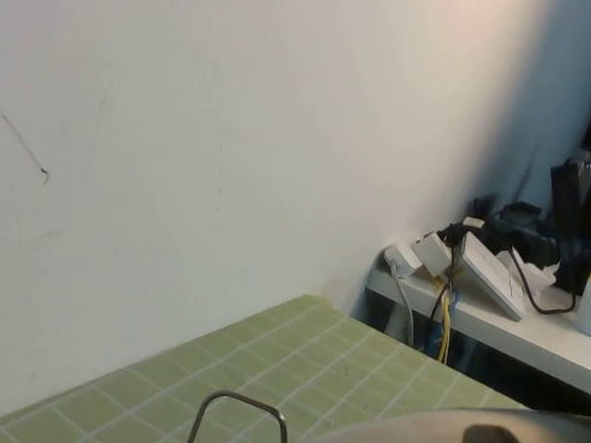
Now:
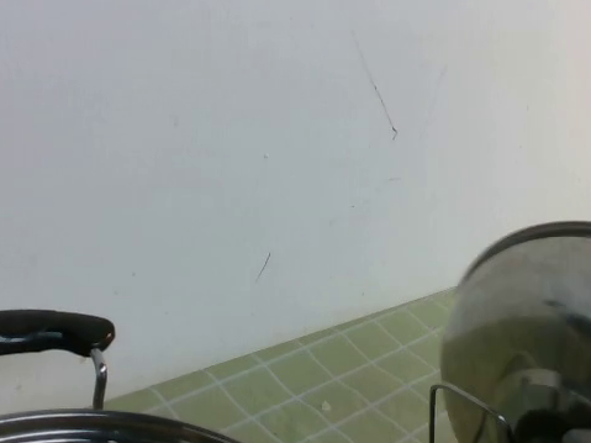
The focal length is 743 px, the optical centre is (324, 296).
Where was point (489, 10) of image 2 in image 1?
[160, 33]
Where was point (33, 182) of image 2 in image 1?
out of view
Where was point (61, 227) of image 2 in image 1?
out of view
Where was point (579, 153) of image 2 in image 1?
[290, 203]
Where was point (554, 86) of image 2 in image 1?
[253, 129]
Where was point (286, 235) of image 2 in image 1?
out of view
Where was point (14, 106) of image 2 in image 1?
out of view
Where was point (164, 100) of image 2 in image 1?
out of view
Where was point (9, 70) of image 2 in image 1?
out of view
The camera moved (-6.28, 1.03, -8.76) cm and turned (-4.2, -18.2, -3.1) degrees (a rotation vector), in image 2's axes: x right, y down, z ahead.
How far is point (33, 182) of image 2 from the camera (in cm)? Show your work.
Same point in image 1: out of view, so can't triangulate
Depth ≈ 38.5 cm
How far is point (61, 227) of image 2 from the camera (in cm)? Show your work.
Same point in image 1: out of view, so can't triangulate
Depth ≈ 41.0 cm
